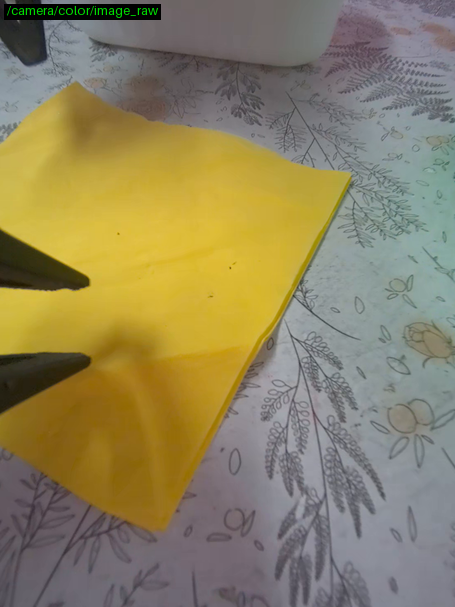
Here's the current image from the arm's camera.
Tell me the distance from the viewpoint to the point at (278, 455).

Looking through the camera, the point at (278, 455) is about 95 mm away.

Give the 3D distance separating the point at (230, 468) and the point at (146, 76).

In the real scene, the point at (230, 468) and the point at (146, 76) are separated by 299 mm, point to point.

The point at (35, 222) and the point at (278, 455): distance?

A straight line from the point at (35, 222) to the point at (278, 455) would be 155 mm long.

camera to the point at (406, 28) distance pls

The distance between the camera and the point at (406, 28) comes out to 317 mm.

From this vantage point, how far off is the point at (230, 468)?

The camera is separated from the point at (230, 468) by 93 mm.

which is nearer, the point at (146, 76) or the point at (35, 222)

Of the point at (146, 76) and the point at (35, 222), the camera is closer to the point at (35, 222).

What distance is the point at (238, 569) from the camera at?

The camera depth at the point at (238, 569) is 78 mm.

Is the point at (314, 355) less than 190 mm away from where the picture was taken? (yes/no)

yes

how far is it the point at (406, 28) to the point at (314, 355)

Straight-line distance, the point at (406, 28) to the point at (314, 355): 404 mm.

